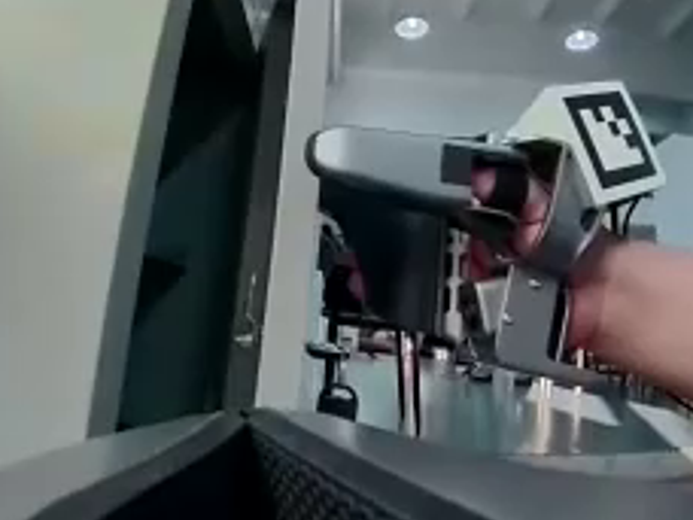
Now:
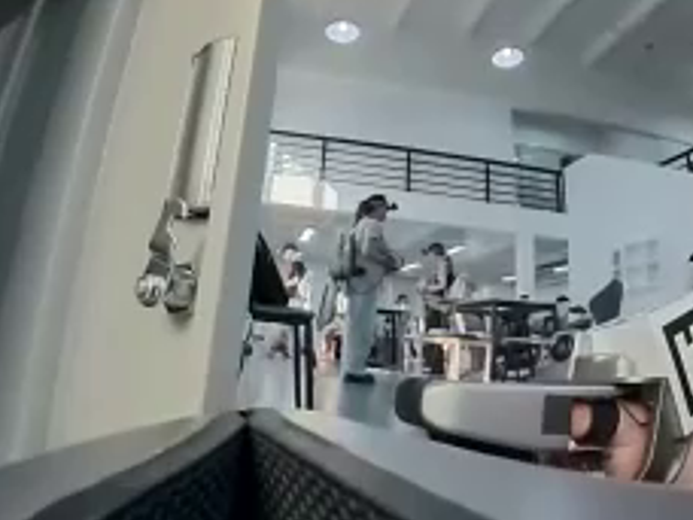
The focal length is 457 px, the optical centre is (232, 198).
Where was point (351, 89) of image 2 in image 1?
[424, 82]
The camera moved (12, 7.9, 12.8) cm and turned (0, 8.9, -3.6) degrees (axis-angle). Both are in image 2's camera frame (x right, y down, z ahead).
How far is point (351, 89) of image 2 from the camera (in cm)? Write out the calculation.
Match in image 1: (424, 82)
Lens distortion: too large to triangulate
Estimated depth ≈ 551.2 cm
